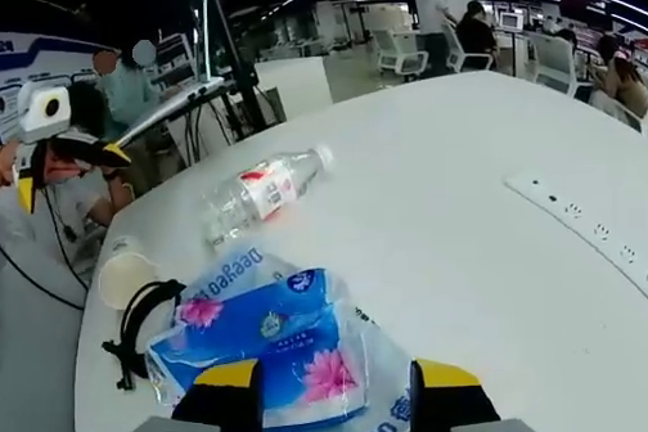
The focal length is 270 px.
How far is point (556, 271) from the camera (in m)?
0.17
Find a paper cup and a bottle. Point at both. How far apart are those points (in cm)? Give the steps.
Paper cup: at (126, 271), depth ≈ 23.0 cm
Bottle: at (246, 198), depth ≈ 27.1 cm
Offset in the image plane ≈ 15.1 cm
Depth offset = 27.1 - 23.0 = 4.1 cm
Distance = √(offset in the image plane² + depth offset²) = √(15.1² + 4.1²) = 15.6 cm
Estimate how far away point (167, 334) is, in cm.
16.3
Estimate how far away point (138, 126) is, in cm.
39.4
